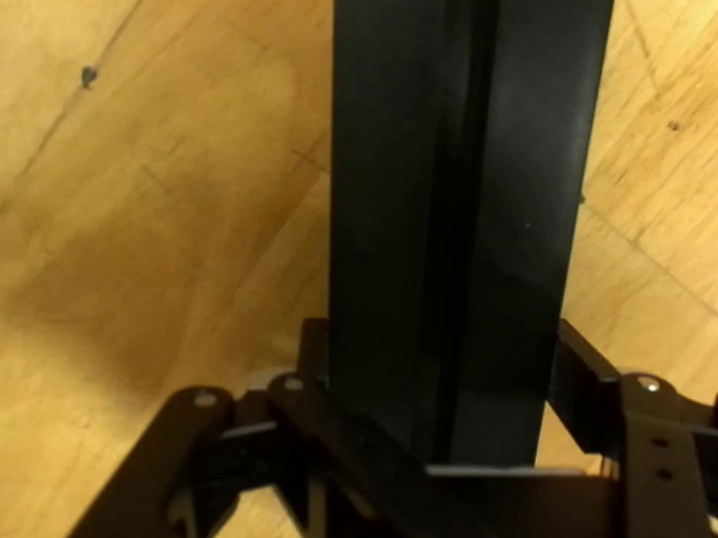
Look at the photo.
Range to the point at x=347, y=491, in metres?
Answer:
Roughly 0.086m
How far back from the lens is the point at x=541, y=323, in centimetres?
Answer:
Roughly 15.2cm
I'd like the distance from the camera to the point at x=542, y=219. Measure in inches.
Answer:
Roughly 5.6in
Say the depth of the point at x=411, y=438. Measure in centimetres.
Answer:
Roughly 16.8cm
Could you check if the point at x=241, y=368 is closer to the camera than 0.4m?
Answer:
Yes
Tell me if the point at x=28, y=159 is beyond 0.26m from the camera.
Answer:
No
